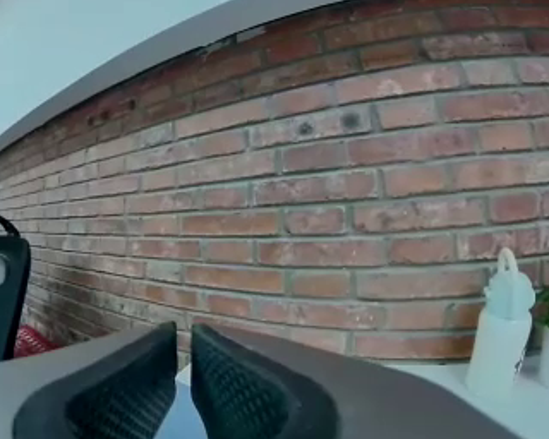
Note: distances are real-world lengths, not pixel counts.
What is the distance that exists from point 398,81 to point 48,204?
1156 mm

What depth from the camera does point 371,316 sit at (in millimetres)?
498

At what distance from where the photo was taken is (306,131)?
1.678 ft

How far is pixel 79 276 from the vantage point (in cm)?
70.2

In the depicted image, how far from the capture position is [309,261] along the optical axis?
522mm

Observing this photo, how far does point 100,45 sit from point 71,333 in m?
0.998

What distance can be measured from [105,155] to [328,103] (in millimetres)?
633

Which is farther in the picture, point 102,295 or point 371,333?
point 102,295

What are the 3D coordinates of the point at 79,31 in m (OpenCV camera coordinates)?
(-0.515, -0.547, 0.481)

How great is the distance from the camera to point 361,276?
50.1 cm

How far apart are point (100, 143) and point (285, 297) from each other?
68.9 cm

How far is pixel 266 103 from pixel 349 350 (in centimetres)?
52.2

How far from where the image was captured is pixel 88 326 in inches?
27.65

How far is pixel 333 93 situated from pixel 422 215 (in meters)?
0.277

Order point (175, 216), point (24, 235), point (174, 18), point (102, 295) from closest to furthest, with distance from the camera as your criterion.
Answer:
1. point (174, 18)
2. point (175, 216)
3. point (102, 295)
4. point (24, 235)

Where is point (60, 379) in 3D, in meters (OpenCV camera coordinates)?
(-0.051, 0.045, 0.047)

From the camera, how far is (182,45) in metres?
0.484

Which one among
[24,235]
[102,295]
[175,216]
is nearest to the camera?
[175,216]

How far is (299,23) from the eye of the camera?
49.4cm

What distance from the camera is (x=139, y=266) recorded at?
62.9cm

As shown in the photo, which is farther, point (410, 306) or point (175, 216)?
point (175, 216)

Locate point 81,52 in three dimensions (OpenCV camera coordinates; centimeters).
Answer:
(-49.4, -46.4, 48.2)

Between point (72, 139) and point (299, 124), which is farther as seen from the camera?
point (72, 139)
